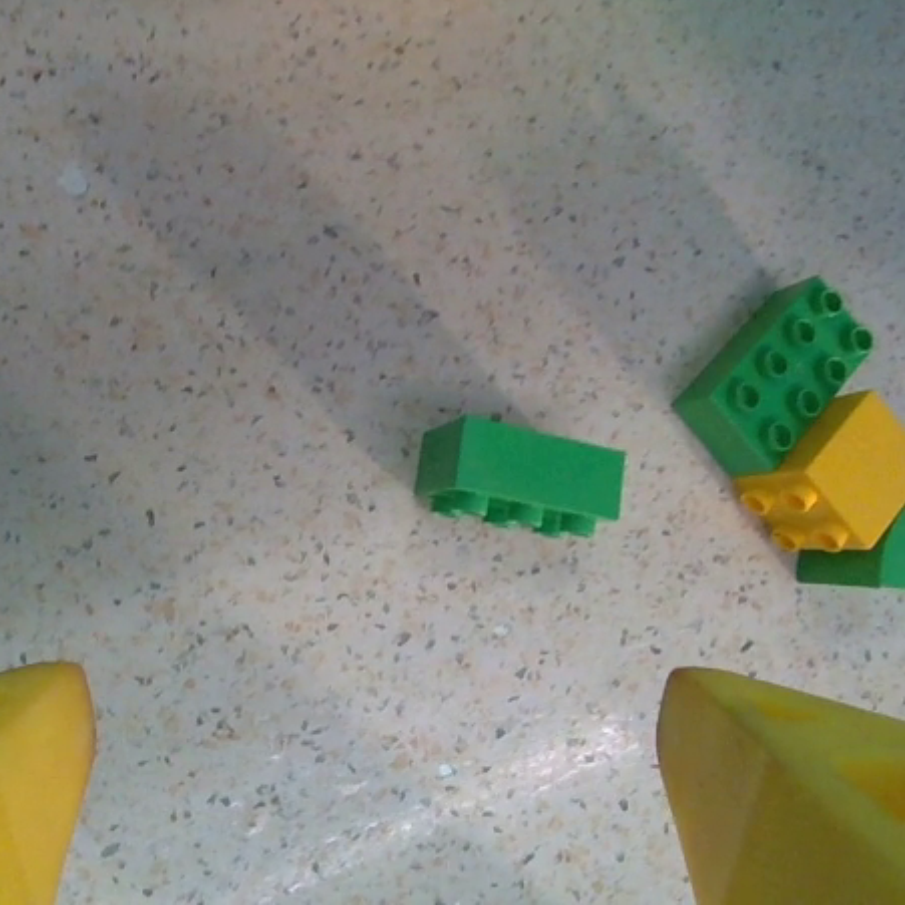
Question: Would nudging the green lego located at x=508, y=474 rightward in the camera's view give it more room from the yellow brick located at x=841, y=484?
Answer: No

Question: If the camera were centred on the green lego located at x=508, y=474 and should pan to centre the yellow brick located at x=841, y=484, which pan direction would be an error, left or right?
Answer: Left

